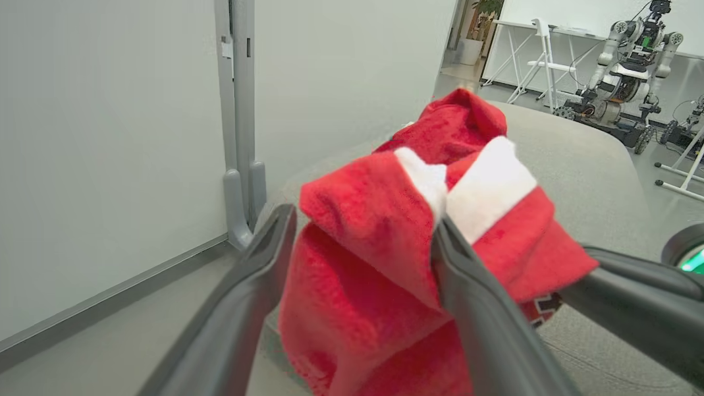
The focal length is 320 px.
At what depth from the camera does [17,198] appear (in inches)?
17.76

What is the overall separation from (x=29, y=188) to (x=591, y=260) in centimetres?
66.9

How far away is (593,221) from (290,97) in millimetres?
674

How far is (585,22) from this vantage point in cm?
309.5

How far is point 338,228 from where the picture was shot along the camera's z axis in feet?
0.36

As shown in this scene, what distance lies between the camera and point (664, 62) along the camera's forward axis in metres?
2.12

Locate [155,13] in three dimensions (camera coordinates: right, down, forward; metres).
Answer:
(-0.312, -0.293, 0.514)

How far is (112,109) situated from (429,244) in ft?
1.98

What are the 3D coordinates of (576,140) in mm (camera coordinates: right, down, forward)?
(588, -151, 836)

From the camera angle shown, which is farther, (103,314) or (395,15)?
(395,15)

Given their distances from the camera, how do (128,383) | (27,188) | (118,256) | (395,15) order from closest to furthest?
1. (27,188)
2. (128,383)
3. (118,256)
4. (395,15)

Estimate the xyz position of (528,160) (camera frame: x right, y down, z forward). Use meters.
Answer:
(0.344, -0.073, 0.627)

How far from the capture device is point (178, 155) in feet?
2.07

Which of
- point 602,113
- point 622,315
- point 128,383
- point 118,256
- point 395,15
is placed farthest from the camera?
point 602,113

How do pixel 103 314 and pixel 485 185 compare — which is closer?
pixel 485 185

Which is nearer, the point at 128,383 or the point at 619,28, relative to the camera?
the point at 128,383

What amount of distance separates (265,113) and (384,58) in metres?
0.48

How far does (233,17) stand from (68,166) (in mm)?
388

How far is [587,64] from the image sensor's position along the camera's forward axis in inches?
122.93

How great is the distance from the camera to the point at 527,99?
3.20 meters

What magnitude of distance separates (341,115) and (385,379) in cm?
91.8

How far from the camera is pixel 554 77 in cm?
322.3

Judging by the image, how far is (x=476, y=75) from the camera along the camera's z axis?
404.6 cm
